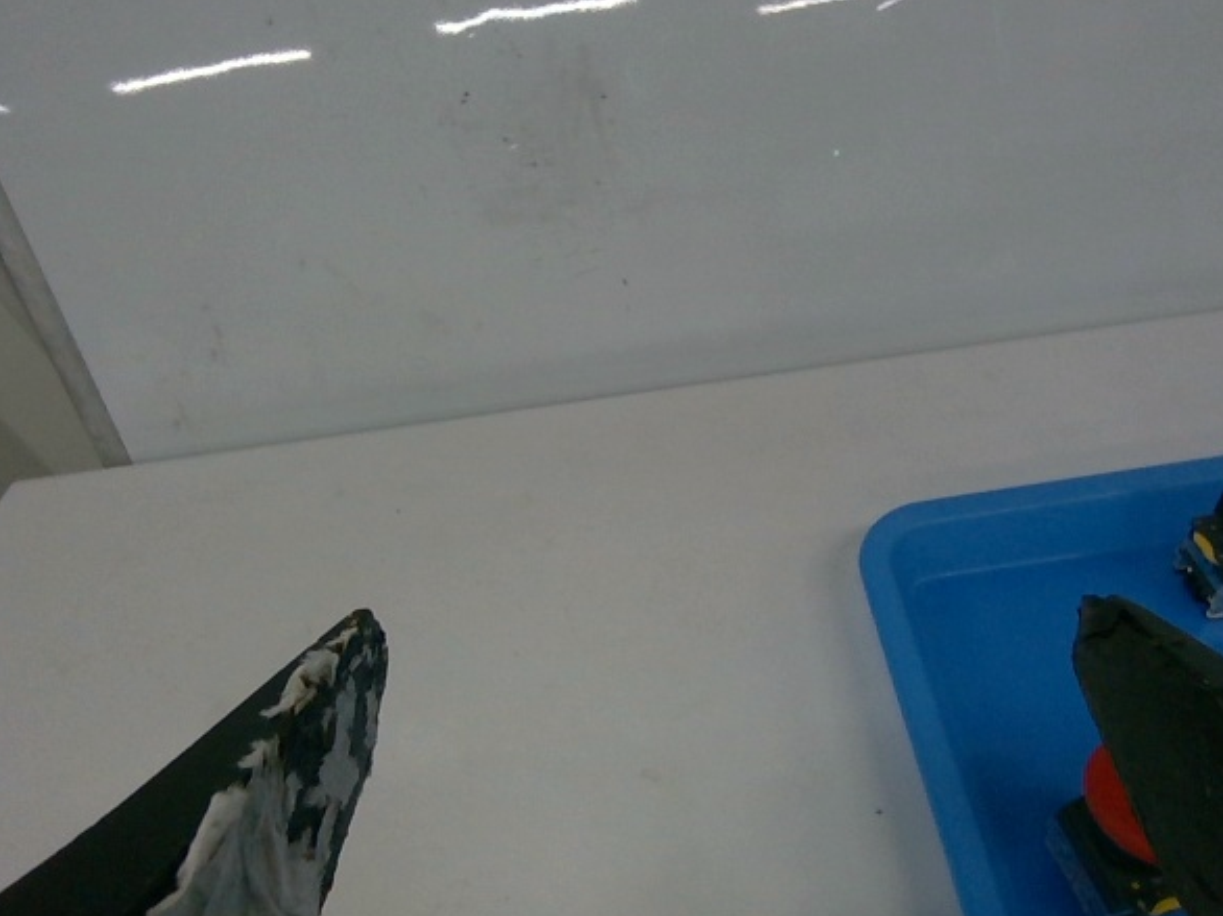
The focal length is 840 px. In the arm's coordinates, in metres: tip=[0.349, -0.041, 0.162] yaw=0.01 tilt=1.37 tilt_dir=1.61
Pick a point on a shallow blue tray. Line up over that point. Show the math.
Shallow blue tray: pixel (975, 581)
Spot straight below the gripper: below the picture
Error right in the picture: about 0.100 m
Error up in the picture: about 0.178 m
Picture right, in the arm's axes = (cos(yaw), sin(yaw)) = (cos(0.01), sin(0.01)) = (1.000, 0.010)
Picture up, in the arm's axes = (-sin(yaw), cos(yaw)) = (-0.010, 1.000)
Move = error right * picture right + error up * picture up = 0.100 * (1.000, 0.010) + 0.178 * (-0.010, 1.000) = (0.098, 0.179) m
Target = tip + move = (0.349, -0.041) + (0.098, 0.179) = (0.447, 0.138) m
Distance to move = sqrt(0.098^2 + 0.179^2) = 0.204 m
Lined up to begin with (within 0.02 m)? 0.204 >= 0.02, so no
